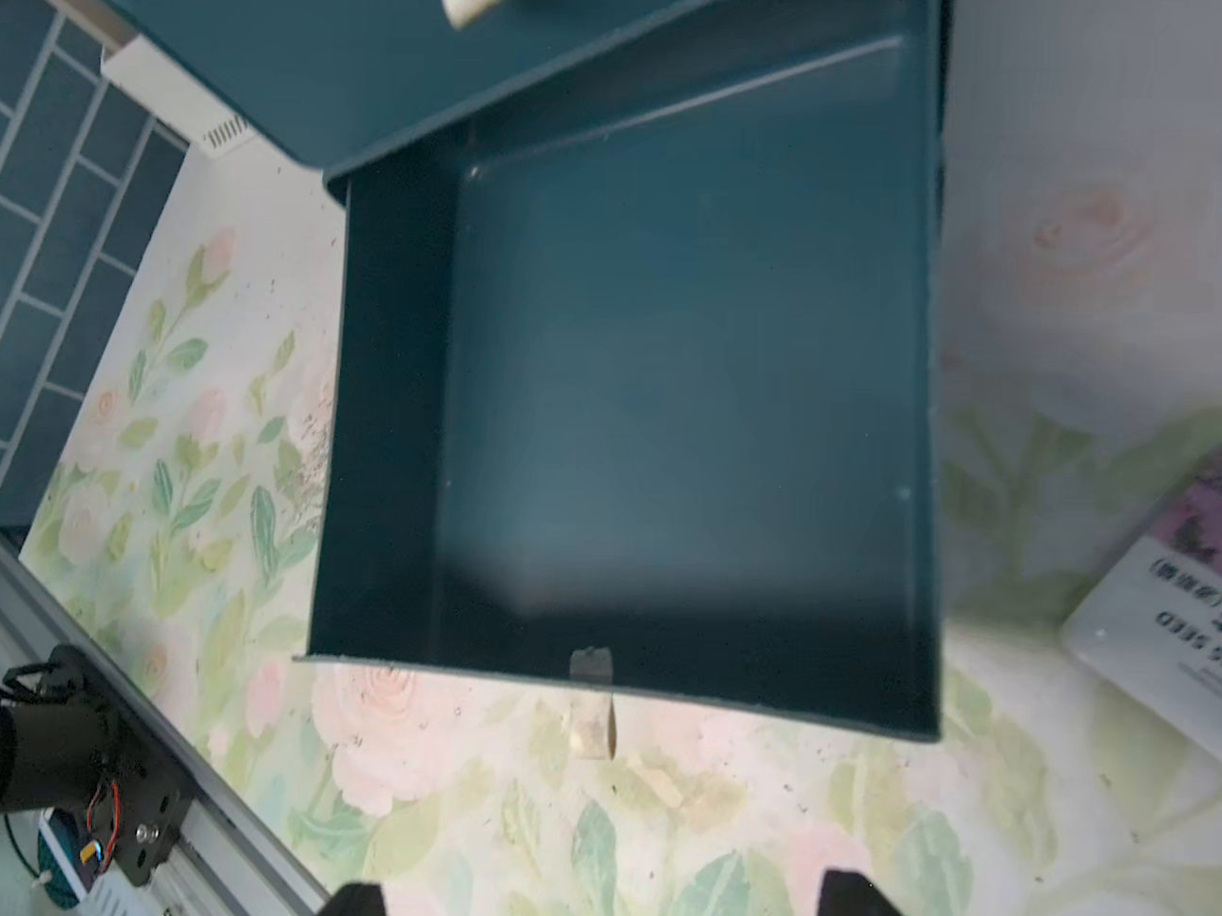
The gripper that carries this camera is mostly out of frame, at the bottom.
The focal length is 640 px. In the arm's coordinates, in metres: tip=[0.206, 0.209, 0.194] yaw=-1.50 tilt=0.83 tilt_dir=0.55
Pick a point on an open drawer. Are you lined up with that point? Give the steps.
Open drawer: at (649, 391)
Going straight down, the gripper lands at: (797, 789)
Gap right in the image ≈ -0.025 m
Gap up in the image ≈ 0.125 m
Image right, in the arm's axes = (cos(yaw), sin(yaw)) = (cos(-1.50), sin(-1.50)) = (0.071, -0.997)
Image up, in the arm's axes = (-sin(yaw), cos(yaw)) = (0.997, 0.071)
Move = gap right × image right + gap up × image up = -0.025 × (0.071, -0.997) + 0.125 × (0.997, 0.071) = (0.123, 0.034) m
Target = tip + move = (0.206, 0.209) + (0.123, 0.034) = (0.329, 0.243) m
Distance to move = √(0.123² + 0.034²) = 0.128 m
Lined up (within 0.02 m)? 0.128 ≥ 0.02, so no
